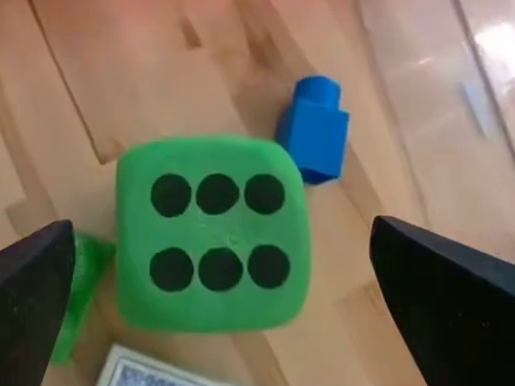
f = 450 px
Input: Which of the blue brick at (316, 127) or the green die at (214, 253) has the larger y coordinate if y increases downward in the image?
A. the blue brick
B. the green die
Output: B
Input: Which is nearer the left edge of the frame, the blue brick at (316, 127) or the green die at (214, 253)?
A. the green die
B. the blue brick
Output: A
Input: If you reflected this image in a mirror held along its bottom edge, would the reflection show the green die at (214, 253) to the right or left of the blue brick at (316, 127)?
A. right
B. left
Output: B
